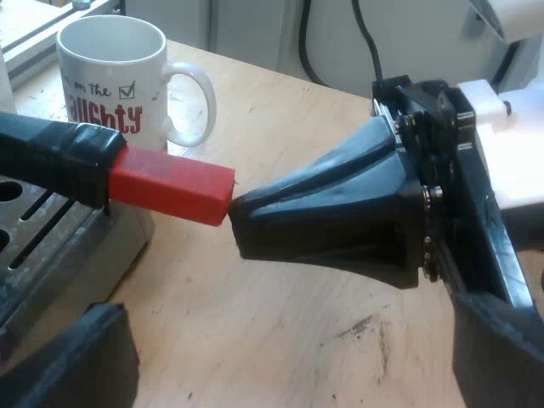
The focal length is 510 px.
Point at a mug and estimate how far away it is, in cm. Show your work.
Position in the image: (114, 80)
Endpoints: (62, 82), (211, 82)
Apparent span = 211 - 62 = 149 px
True span ≈ 11.2 cm
Distance from the camera = focal length * true span / apparent span = 510 * 11.2 / 149 = 38.3 cm
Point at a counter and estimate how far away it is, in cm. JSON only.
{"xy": [340, 365], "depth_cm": 32.7}
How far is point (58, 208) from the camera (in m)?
0.310
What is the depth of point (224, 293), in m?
0.354
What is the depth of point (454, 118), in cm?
17.7
